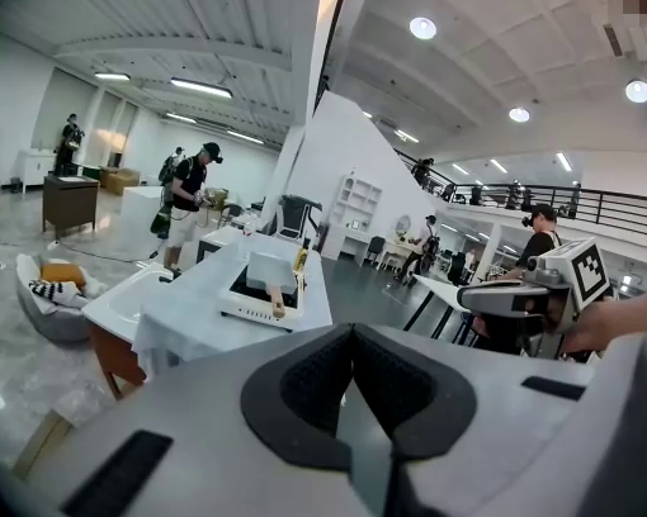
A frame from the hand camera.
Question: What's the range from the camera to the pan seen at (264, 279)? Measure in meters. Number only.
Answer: 0.59

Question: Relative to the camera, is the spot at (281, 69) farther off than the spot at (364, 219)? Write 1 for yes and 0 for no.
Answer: 0

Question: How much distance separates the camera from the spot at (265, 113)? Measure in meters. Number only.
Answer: 3.28

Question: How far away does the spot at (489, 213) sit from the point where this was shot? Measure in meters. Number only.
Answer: 4.22

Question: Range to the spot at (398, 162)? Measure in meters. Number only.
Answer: 4.24

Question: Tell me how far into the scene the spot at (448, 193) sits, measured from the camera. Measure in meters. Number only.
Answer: 5.92

